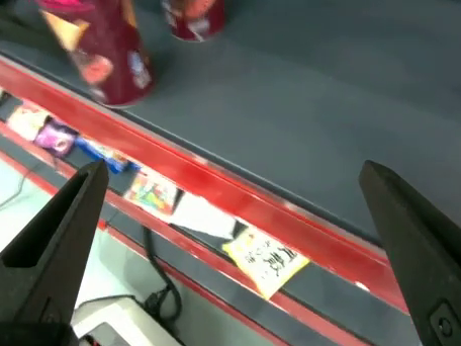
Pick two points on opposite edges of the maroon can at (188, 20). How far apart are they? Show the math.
True size ≈ 6.0 cm
Edge pixels: (167, 20), (223, 20)
Size in pixels = 223 − 167 = 56 px
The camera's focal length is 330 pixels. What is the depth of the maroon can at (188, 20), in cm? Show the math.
Distance = focal length × true size / size in pixels = 330 × 6.0 / 56 = 35.4 cm
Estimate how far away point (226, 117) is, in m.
0.30
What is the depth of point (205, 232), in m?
0.68
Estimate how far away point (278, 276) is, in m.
0.61
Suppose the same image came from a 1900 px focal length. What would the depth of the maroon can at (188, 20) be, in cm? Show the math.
Distance = focal length × true size / size in pixels = 1900 × 6.0 / 56 = 203.6 cm
